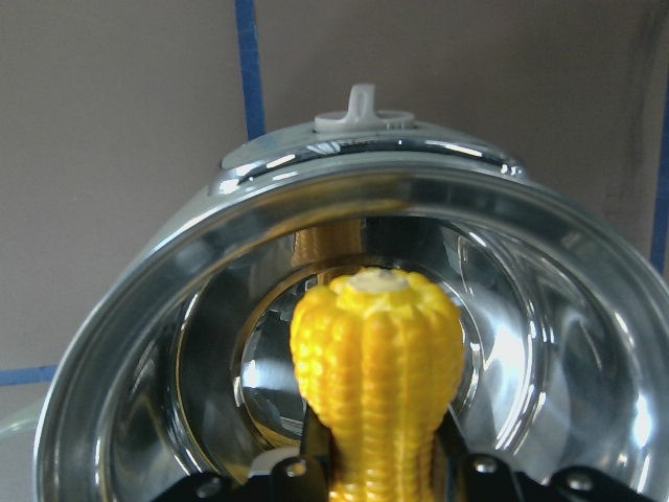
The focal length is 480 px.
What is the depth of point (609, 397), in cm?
20.1
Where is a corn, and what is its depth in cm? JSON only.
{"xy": [377, 347], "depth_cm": 12.9}
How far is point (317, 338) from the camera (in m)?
0.135
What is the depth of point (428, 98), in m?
0.270
